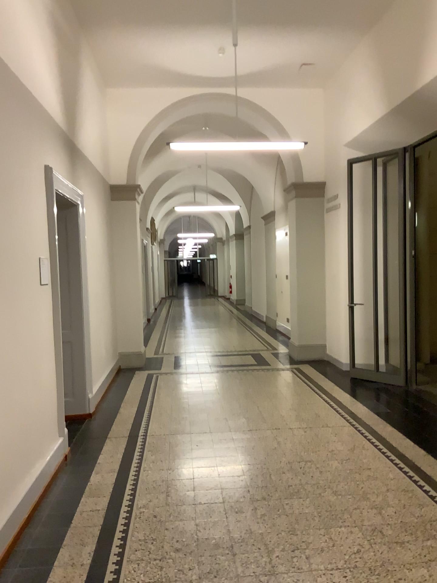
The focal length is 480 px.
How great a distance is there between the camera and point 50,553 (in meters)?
2.75

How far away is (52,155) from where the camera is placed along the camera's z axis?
4.12 meters

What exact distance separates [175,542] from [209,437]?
1668mm

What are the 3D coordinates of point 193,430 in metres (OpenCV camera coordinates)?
(-0.23, 1.42, 4.69)

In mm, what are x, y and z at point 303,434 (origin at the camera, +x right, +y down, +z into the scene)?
(795, 1398, 4492)

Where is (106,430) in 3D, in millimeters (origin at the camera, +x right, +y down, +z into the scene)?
(-1095, 1438, 4766)

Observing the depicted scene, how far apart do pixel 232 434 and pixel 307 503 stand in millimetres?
1377

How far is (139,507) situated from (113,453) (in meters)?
1.01

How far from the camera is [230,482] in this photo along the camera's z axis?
3.57 metres

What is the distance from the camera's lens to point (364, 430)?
179 inches

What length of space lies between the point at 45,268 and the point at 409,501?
3.06 meters

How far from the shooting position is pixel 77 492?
11.4 ft

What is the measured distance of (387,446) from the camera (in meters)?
4.18

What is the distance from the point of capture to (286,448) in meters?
4.19

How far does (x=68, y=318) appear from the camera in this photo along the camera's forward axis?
4.66 metres

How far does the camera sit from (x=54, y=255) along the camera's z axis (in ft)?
12.8
